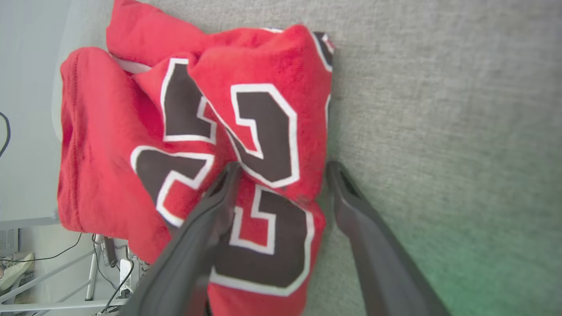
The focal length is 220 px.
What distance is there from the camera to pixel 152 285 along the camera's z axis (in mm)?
57

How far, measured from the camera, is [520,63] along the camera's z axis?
5.9 centimetres

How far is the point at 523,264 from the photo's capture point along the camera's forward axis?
6.1 cm

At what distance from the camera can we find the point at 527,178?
0.060 m
